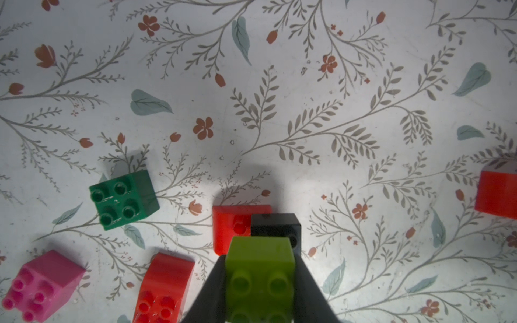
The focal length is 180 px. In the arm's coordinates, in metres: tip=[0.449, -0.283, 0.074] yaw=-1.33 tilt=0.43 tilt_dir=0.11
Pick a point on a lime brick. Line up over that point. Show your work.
Lime brick: pixel (259, 265)
Where the gripper would land: (258, 263)
Error right in the picture ~ -0.001 m
Error up in the picture ~ 0.008 m
Picture right, in the arm's axes = (cos(yaw), sin(yaw)) = (cos(-1.33), sin(-1.33)) = (0.238, -0.971)
Picture up, in the arm's axes = (-sin(yaw), cos(yaw)) = (0.971, 0.238)
Move = error right * picture right + error up * picture up = -0.001 * (0.238, -0.971) + 0.008 * (0.971, 0.238) = (0.008, 0.003) m
Goal = tip + move = (0.449, -0.283) + (0.008, 0.003) = (0.457, -0.280) m
Length of the move = sqrt(0.008**2 + 0.003**2) = 0.009 m
Lined up to begin with (within 0.02 m)? 0.009 < 0.02, so yes
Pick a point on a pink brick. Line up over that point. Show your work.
Pink brick: pixel (47, 279)
Where the gripper would land: (258, 263)
Error right in the picture ~ -0.150 m
Error up in the picture ~ -0.030 m
Picture right, in the arm's axes = (cos(yaw), sin(yaw)) = (cos(-1.33), sin(-1.33)) = (0.238, -0.971)
Picture up, in the arm's axes = (-sin(yaw), cos(yaw)) = (0.971, 0.238)
Move = error right * picture right + error up * picture up = -0.150 * (0.238, -0.971) + (-0.030) * (0.971, 0.238) = (-0.065, 0.139) m
Goal = tip + move = (0.449, -0.283) + (-0.065, 0.139) = (0.384, -0.144) m
Length of the move = sqrt((-0.065)**2 + 0.139**2) = 0.153 m
Lined up to begin with (within 0.02 m)? 0.153 >= 0.02, so no
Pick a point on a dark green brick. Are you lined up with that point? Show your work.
Dark green brick: pixel (124, 200)
Where the gripper would land: (258, 263)
Error right in the picture ~ -0.092 m
Error up in the picture ~ 0.024 m
Picture right, in the arm's axes = (cos(yaw), sin(yaw)) = (cos(-1.33), sin(-1.33)) = (0.238, -0.971)
Picture up, in the arm's axes = (-sin(yaw), cos(yaw)) = (0.971, 0.238)
Move = error right * picture right + error up * picture up = -0.092 * (0.238, -0.971) + 0.024 * (0.971, 0.238) = (0.001, 0.095) m
Goal = tip + move = (0.449, -0.283) + (0.001, 0.095) = (0.450, -0.188) m
Length of the move = sqrt(0.001**2 + 0.095**2) = 0.095 m
Lined up (within 0.02 m)? 0.095 >= 0.02, so no
